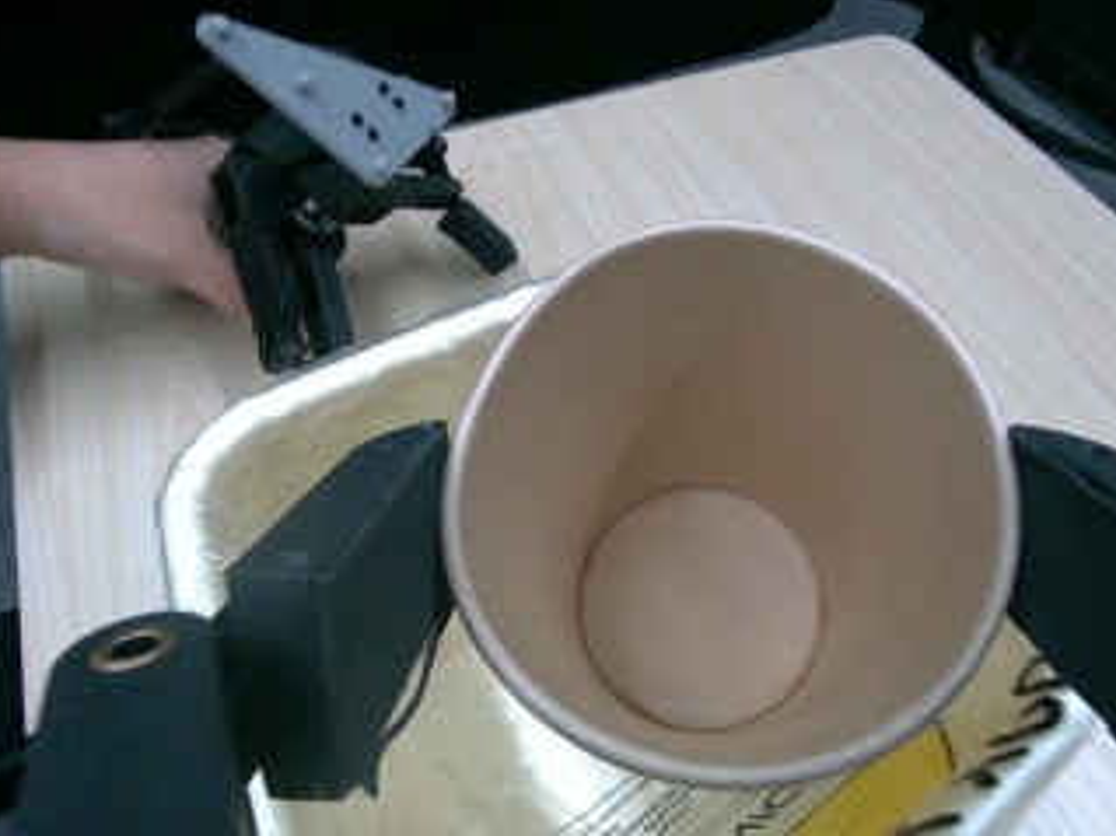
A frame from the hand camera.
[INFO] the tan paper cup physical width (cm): 6.6
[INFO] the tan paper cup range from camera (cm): 17.0
